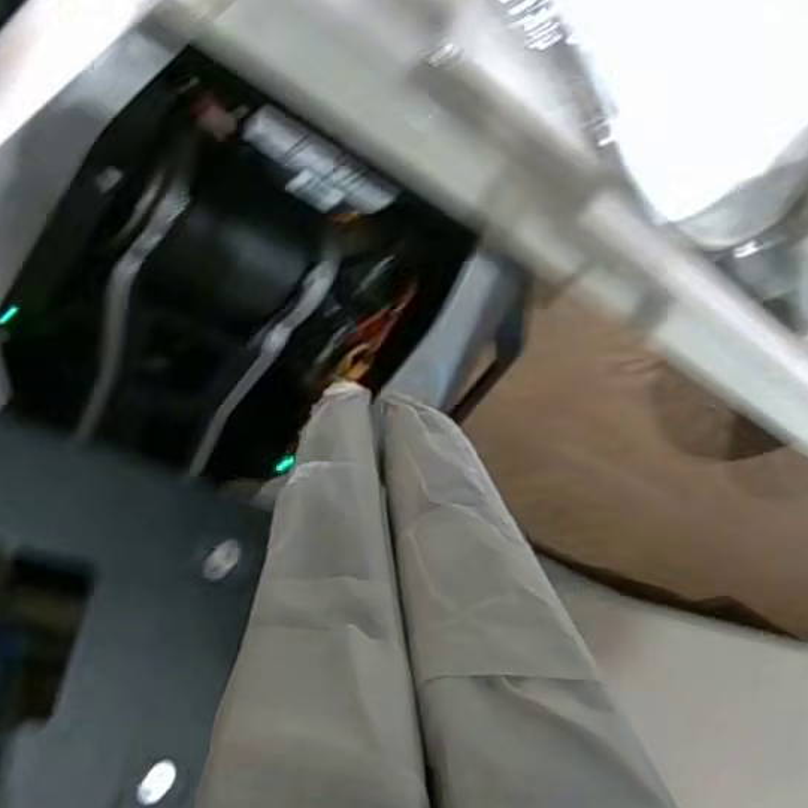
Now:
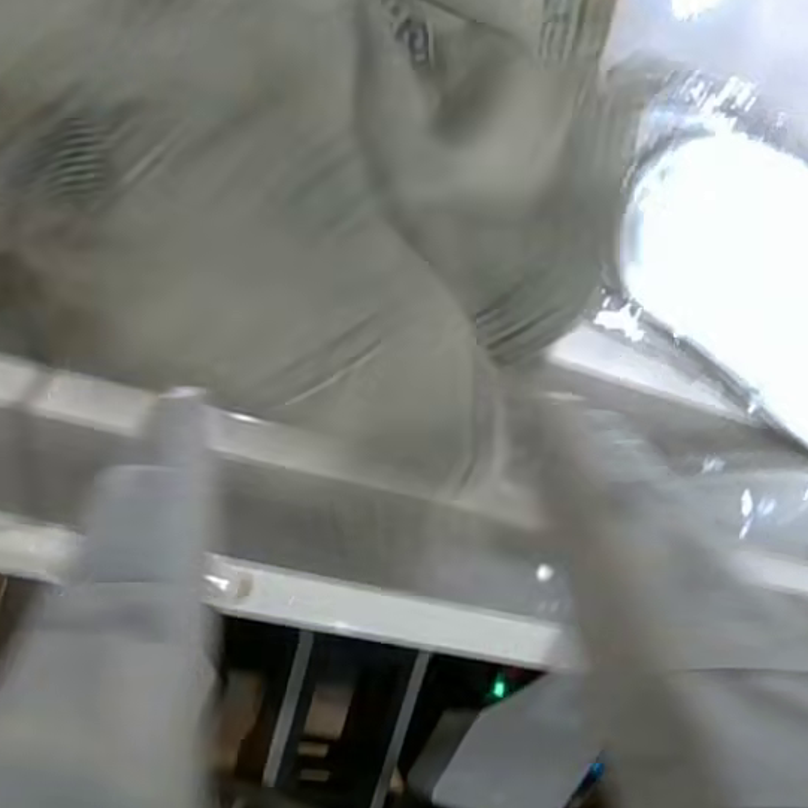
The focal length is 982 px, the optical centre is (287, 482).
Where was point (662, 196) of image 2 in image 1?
out of view
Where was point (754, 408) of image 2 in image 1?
[611, 138]
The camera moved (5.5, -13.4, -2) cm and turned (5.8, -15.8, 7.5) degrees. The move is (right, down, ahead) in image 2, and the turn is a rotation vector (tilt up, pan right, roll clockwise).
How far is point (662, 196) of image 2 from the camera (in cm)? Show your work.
In image 1: out of view, so can't triangulate
Estimated depth ≈ 43.9 cm
